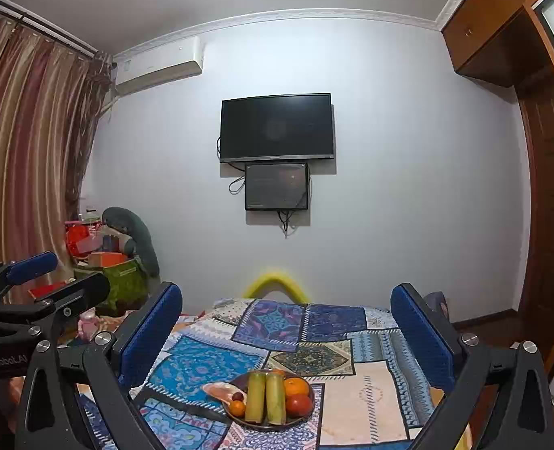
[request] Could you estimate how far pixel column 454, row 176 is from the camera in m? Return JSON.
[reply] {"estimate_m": 1.4}
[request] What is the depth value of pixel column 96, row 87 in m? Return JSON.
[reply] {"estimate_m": 1.6}
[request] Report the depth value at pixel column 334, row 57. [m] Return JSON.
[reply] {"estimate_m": 1.5}
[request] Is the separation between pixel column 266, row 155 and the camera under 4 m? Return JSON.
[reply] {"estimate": true}
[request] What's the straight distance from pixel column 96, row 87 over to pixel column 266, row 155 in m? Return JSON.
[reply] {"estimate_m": 1.8}
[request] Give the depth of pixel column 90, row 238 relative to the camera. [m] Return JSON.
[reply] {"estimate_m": 1.4}
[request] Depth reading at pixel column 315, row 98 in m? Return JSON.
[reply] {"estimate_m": 1.4}
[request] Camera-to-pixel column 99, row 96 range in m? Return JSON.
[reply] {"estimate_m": 1.6}
